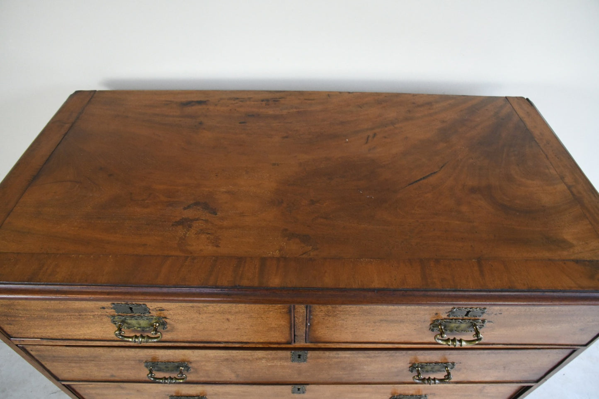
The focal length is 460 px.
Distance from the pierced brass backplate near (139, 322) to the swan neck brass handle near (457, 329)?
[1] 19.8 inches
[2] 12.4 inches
[1]

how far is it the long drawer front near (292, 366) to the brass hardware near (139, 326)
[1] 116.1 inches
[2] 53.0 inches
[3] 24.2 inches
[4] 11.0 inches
[4]

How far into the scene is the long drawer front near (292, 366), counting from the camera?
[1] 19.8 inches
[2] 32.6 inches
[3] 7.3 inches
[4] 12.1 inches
[2]

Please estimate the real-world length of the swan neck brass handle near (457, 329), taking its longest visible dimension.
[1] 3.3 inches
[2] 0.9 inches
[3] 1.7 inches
[1]

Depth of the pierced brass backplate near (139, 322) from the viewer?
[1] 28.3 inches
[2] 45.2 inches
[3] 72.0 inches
[1]

